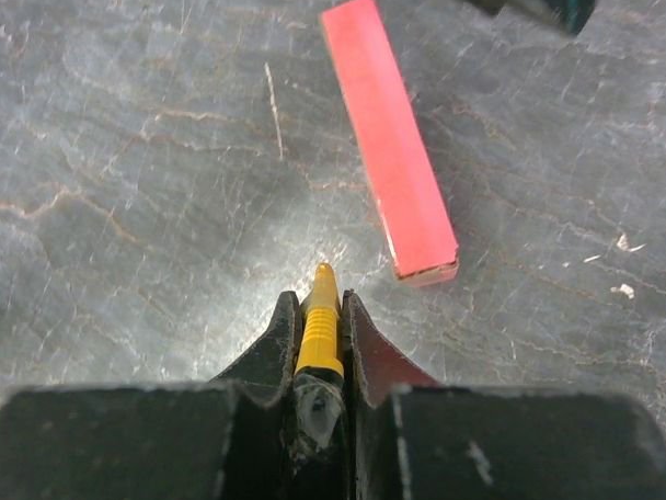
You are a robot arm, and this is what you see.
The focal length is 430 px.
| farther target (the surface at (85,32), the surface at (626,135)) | the surface at (85,32) |
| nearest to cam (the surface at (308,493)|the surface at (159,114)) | the surface at (308,493) |
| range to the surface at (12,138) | 333 mm |
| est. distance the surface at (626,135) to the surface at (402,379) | 229 mm |
